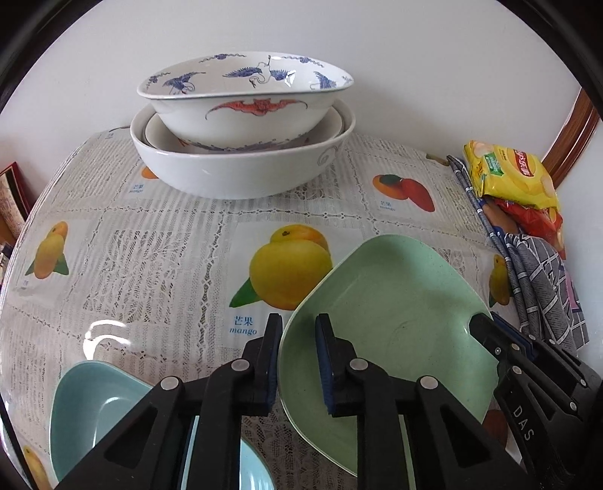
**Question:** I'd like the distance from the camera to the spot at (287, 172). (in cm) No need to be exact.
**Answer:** About 14 cm.

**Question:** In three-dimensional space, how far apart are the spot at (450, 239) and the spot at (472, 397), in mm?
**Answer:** About 158 mm.

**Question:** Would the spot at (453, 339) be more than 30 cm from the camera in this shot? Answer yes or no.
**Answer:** No.

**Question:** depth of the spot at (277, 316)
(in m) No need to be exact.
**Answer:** About 0.11 m.

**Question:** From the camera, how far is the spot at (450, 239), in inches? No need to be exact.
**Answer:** About 8 in.

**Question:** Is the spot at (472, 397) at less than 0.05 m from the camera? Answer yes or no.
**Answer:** No.

